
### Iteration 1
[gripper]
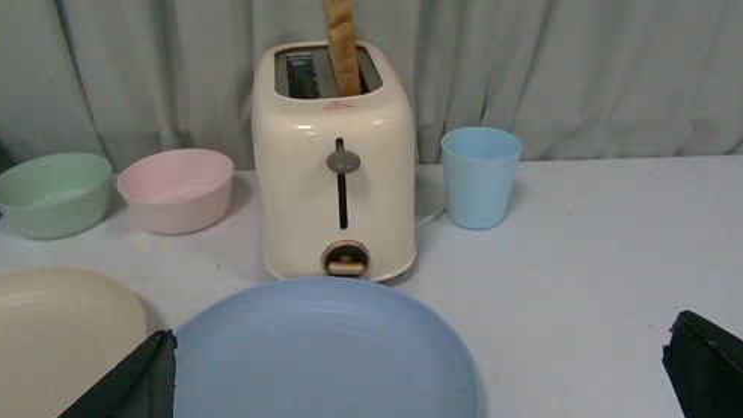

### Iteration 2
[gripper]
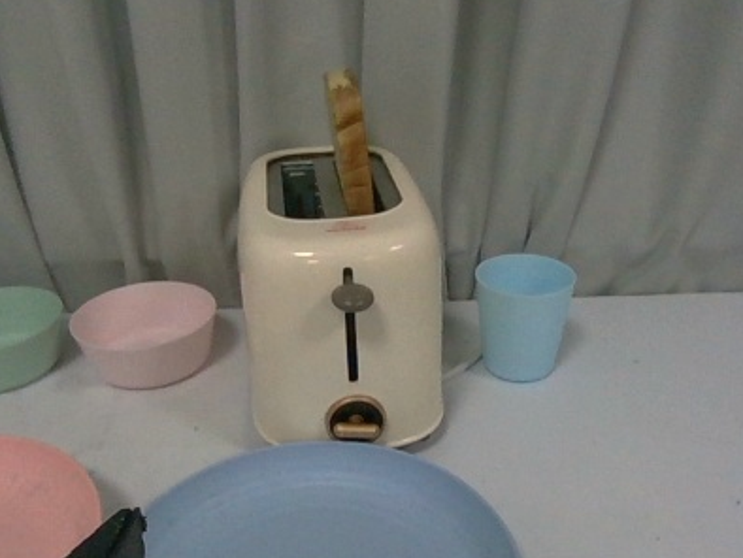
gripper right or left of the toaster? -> right
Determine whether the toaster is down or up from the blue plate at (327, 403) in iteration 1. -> up
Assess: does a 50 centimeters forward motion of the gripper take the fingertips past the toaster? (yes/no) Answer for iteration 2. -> yes
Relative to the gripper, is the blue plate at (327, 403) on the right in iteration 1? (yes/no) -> no
